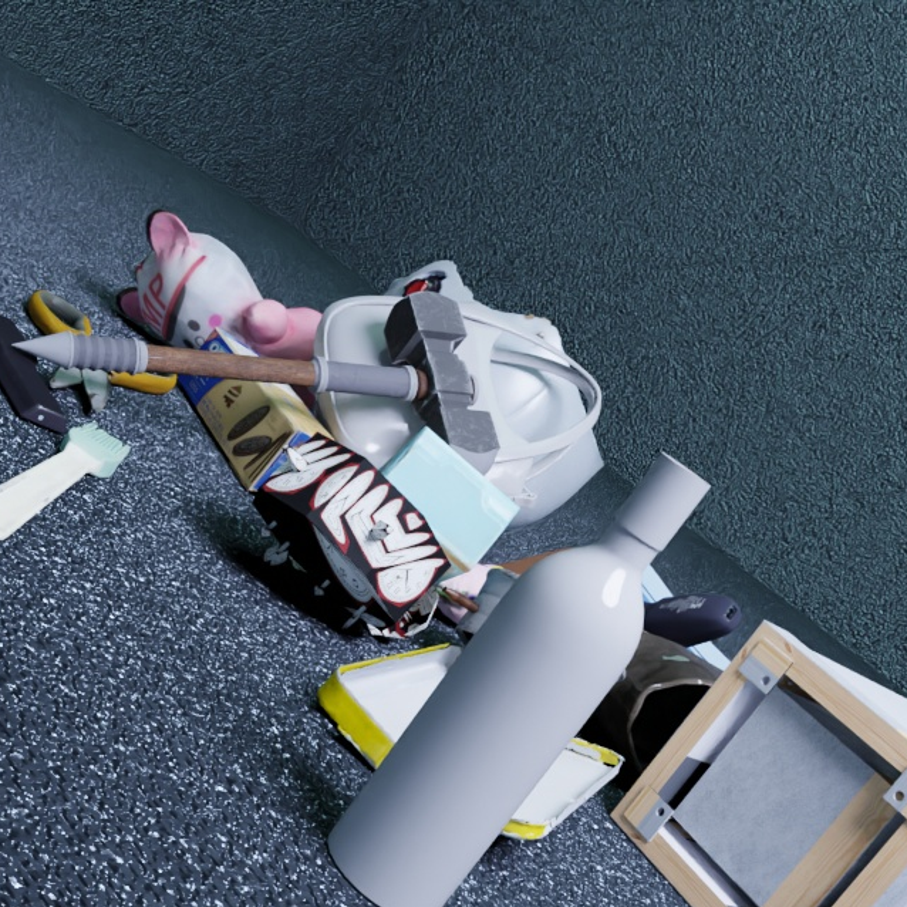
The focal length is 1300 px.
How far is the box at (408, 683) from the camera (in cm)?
67.9
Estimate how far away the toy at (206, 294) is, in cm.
110.8
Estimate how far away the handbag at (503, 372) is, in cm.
100.0
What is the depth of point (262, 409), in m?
0.943
